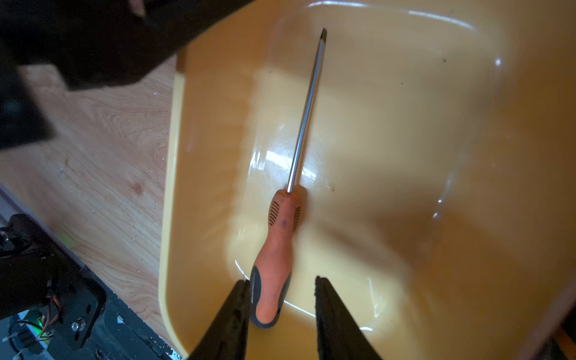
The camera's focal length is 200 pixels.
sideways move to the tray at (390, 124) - Right: 0.066 m
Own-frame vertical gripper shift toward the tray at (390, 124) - Up
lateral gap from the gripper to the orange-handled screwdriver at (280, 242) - Left: 0.003 m
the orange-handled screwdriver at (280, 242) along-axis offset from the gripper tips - 0.047 m
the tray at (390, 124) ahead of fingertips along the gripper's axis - 0.064 m
